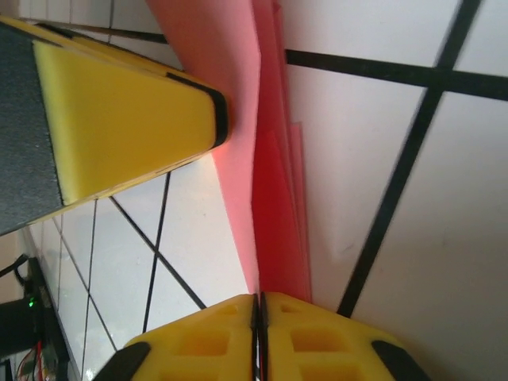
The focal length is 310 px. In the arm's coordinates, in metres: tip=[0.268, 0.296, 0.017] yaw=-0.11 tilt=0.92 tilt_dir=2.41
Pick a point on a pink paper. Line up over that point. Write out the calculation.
Pink paper: pixel (212, 37)
Where the gripper would land: (279, 303)
Gap right in the image ≈ -0.020 m
Gap up in the image ≈ 0.089 m
Image right, in the arm's axes = (cos(yaw), sin(yaw)) = (cos(-0.11), sin(-0.11)) = (0.994, -0.110)
Image up, in the arm's axes = (-sin(yaw), cos(yaw)) = (0.110, 0.994)
Move = gap right × image right + gap up × image up = -0.020 × (0.994, -0.110) + 0.089 × (0.110, 0.994) = (-0.010, 0.091) m
New position = tip + move = (0.268, 0.296) + (-0.010, 0.091) = (0.258, 0.387) m
Distance to move = √((-0.010)² + 0.091²) = 0.092 m
Already lined up (within 0.02 m)? 0.092 ≥ 0.02, so no
